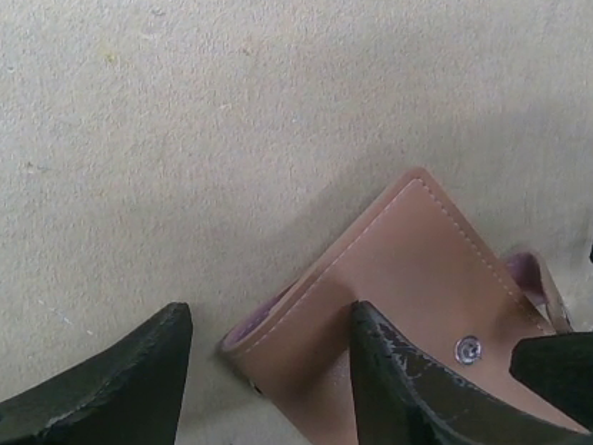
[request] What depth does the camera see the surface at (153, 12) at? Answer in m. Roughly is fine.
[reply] Approx. 0.14 m.
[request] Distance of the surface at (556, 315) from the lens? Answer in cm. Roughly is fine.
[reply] Approx. 17 cm.
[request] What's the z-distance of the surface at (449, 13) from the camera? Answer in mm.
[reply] Approx. 168 mm.
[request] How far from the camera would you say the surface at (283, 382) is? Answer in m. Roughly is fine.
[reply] Approx. 0.15 m.
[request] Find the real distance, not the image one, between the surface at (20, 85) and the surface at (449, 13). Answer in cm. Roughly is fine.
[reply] Approx. 12 cm.
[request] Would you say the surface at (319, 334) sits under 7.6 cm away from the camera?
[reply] No.
